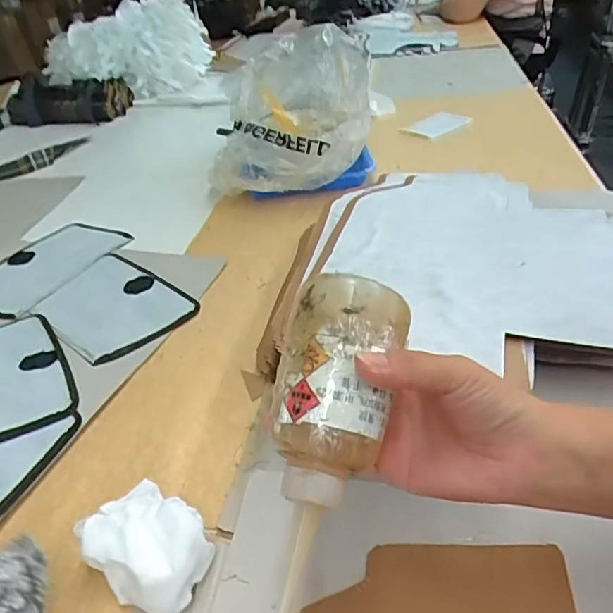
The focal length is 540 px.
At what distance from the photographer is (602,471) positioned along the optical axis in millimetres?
272

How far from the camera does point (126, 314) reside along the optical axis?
24.93 inches

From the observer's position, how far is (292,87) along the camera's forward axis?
0.89 metres

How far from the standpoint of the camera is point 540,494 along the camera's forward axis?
27.7cm

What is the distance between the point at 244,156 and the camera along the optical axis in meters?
0.79

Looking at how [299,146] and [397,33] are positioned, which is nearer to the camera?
[299,146]

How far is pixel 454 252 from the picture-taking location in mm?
540

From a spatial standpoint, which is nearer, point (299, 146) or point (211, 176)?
point (299, 146)

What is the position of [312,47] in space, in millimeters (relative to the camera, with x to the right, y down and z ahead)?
(8, -352, 731)

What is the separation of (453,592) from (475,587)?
1.5 cm

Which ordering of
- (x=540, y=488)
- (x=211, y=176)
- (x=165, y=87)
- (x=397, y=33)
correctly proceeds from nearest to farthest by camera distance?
(x=540, y=488) → (x=211, y=176) → (x=165, y=87) → (x=397, y=33)

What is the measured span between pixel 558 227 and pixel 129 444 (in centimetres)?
46.6

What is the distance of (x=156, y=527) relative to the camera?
1.150 feet

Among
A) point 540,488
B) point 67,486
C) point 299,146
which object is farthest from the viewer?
point 299,146

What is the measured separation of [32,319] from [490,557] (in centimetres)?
54.5

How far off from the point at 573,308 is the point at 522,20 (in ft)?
4.94

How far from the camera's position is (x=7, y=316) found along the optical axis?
25.52 inches

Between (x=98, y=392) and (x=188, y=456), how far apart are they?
126 mm

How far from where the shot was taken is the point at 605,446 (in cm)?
27.3

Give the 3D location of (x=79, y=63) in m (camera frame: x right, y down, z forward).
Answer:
(-0.528, -0.566, 1.250)

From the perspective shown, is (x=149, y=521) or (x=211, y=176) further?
(x=211, y=176)

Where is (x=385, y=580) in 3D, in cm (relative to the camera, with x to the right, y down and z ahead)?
(5.2, 18.0, 35.3)

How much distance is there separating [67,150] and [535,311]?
3.274 feet
